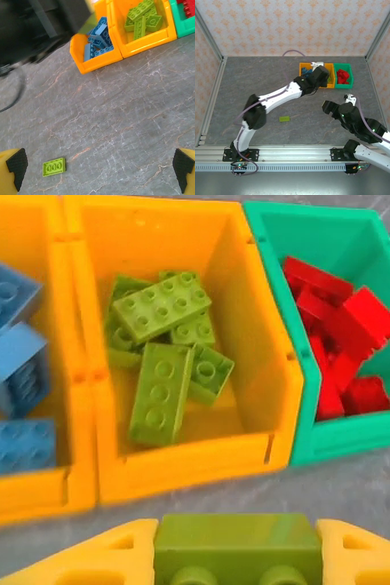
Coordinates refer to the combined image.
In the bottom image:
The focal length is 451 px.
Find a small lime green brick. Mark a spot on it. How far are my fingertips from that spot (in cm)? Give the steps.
Where the fingertips would meet: at (236, 546), depth: about 9.4 cm
Small lime green brick: at (237, 562), depth: about 7.4 cm
Forward = object depth - fingertip depth = 7.4 - 9.4 = -2.0 cm
Right of the fingertips: about 0.0 cm
Down from the fingertips: about -0.5 cm
Total distance = sqrt(forward^2 + right^2 + down^2) = sqrt((-2.0)^2 + 0.0^2 + (-0.5)^2) = 2.1 cm
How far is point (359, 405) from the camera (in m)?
0.345
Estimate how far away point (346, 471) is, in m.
0.342
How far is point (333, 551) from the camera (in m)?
0.077
